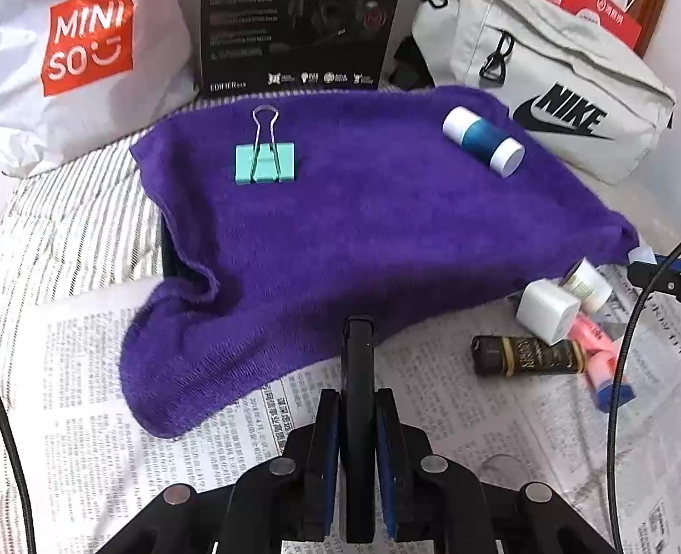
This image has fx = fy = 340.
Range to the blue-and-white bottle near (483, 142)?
27 centimetres.
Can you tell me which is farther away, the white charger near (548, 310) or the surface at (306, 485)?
The white charger near (548, 310).
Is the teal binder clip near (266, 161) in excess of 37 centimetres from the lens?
No.
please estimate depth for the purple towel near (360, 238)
21 centimetres.
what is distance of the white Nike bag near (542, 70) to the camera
28 centimetres.
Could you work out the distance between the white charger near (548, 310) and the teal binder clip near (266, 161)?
20 centimetres.
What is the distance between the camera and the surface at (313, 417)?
14 centimetres.
